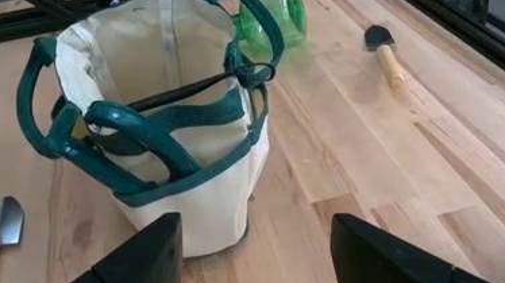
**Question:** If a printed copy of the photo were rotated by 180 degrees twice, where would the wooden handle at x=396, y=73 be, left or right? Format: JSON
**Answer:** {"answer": "right"}

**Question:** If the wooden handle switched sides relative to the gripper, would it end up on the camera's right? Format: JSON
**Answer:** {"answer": "no"}

